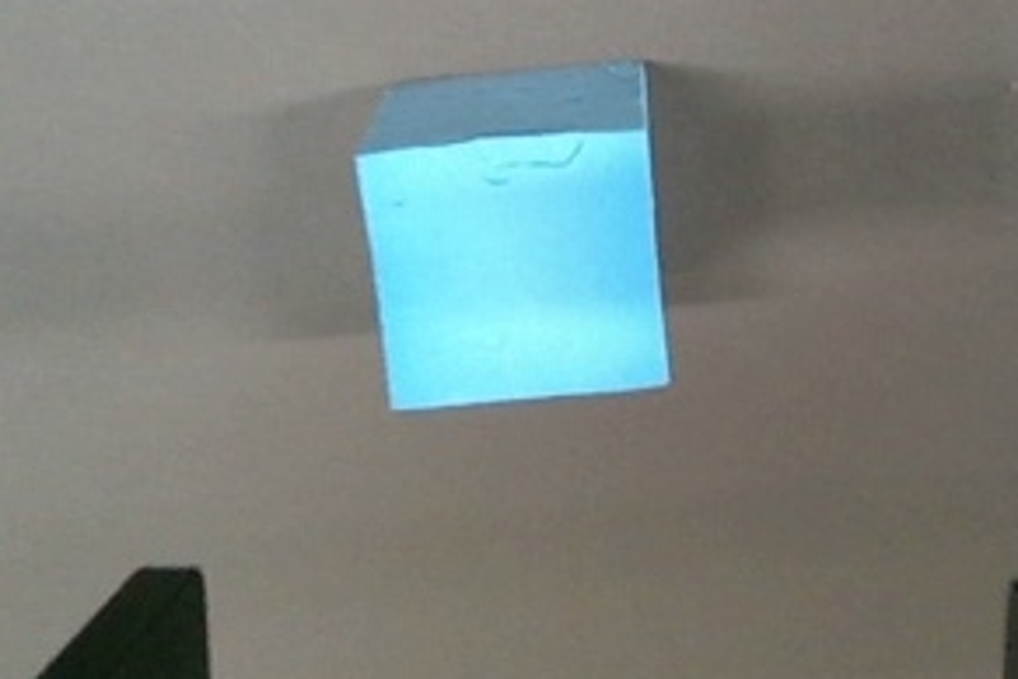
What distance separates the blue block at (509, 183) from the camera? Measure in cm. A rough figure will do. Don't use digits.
twenty-eight centimetres

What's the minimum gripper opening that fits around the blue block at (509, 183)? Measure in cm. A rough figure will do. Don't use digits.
six centimetres

